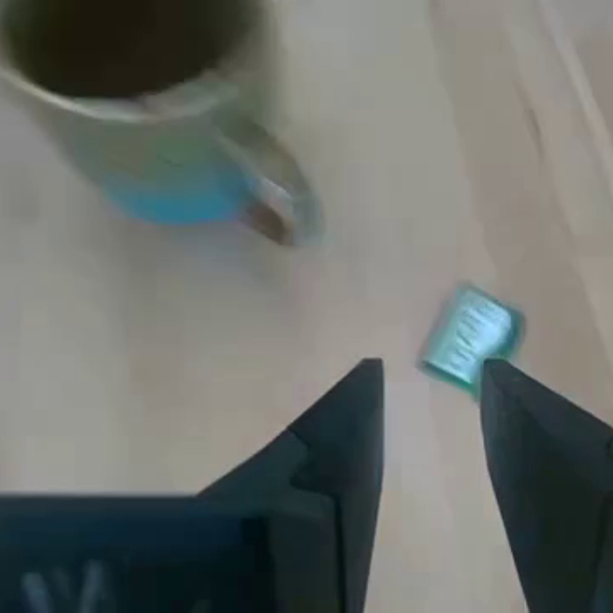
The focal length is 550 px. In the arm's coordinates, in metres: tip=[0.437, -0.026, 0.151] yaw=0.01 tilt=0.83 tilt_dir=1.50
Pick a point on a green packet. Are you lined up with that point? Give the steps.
Green packet: pixel (479, 329)
Where the gripper would land if it went straight down: (367, 502)
Offset right in the image ≈ 0.056 m
Offset up in the image ≈ 0.083 m
Image right, in the arm's axes = (cos(yaw), sin(yaw)) = (cos(0.01), sin(0.01)) = (1.000, 0.010)
Image up, in the arm's axes = (-sin(yaw), cos(yaw)) = (-0.010, 1.000)
Move = offset right × image right + offset up × image up = 0.056 × (1.000, 0.010) + 0.083 × (-0.010, 1.000) = (0.055, 0.084) m
New position = tip + move = (0.437, -0.026) + (0.055, 0.084) = (0.492, 0.058) m
Length of the move = √(0.055² + 0.084²) = 0.100 m
Lined up (within 0.02 m)? 0.100 ≥ 0.02, so no
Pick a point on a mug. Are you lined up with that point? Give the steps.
Mug: pixel (176, 147)
Where the gripper would land if it went straight down: (367, 502)
Offset right in the image ≈ -0.078 m
Offset up in the image ≈ 0.109 m
Image right, in the arm's axes = (cos(yaw), sin(yaw)) = (cos(0.01), sin(0.01)) = (1.000, 0.010)
Image up, in the arm's axes = (-sin(yaw), cos(yaw)) = (-0.010, 1.000)
Move = offset right × image right + offset up × image up = -0.078 × (1.000, 0.010) + 0.109 × (-0.010, 1.000) = (-0.079, 0.108) m
New position = tip + move = (0.437, -0.026) + (-0.079, 0.108) = (0.358, 0.082) m
Length of the move = √((-0.079)² + 0.108²) = 0.134 m
Lined up (within 0.02 m)? 0.134 ≥ 0.02, so no
